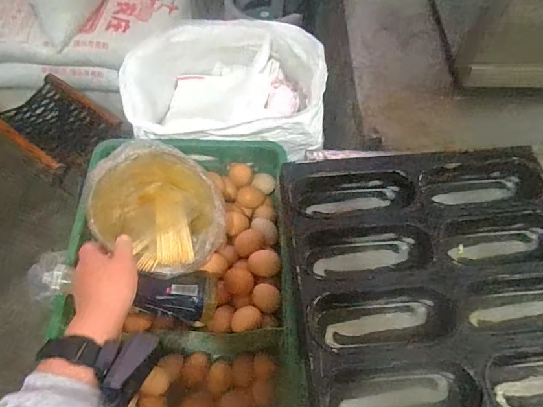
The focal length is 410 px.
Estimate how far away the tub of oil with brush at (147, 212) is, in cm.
60.5
